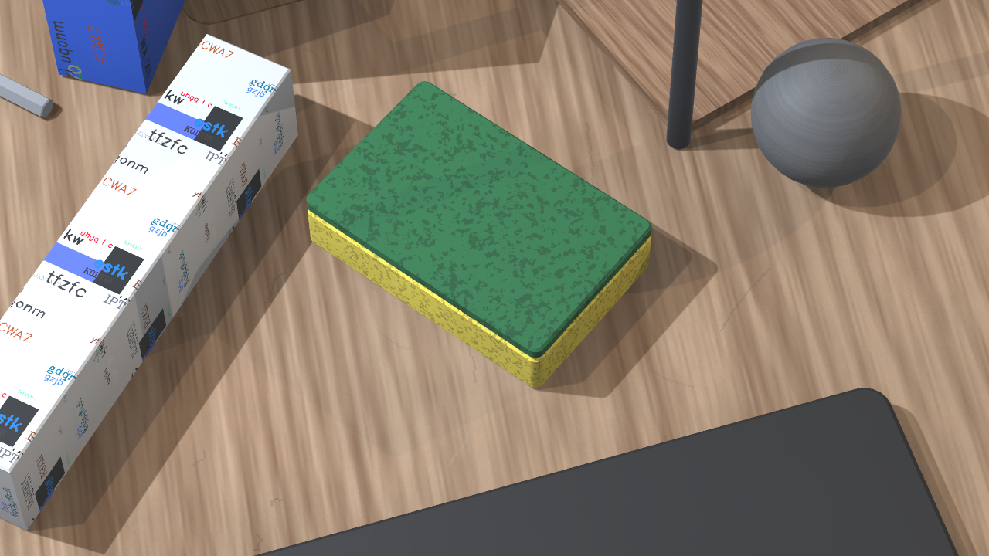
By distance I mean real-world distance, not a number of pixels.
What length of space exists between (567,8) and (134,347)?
0.231 m

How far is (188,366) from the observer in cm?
109.2

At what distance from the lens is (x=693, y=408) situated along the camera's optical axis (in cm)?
108.1

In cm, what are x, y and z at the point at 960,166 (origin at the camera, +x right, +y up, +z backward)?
(18.0, 4.3, -113.9)

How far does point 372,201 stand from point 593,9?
0.137 metres

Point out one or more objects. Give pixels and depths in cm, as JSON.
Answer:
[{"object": "box", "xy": [133, 261], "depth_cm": 106.4}, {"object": "ball", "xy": [826, 112], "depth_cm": 109.0}]

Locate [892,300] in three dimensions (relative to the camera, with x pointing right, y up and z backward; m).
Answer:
(0.149, -0.009, -1.106)

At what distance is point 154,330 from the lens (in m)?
1.090

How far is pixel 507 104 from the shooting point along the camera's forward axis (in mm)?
1156

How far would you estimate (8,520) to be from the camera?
105.6cm

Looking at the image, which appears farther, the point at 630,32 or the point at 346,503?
the point at 630,32

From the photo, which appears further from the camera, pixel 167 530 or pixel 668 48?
pixel 668 48

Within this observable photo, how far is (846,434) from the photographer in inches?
41.77

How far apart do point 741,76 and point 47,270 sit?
0.284 meters

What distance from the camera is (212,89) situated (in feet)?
3.628

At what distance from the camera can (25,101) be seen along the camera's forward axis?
115.0 centimetres

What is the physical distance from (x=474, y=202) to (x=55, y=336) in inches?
6.46
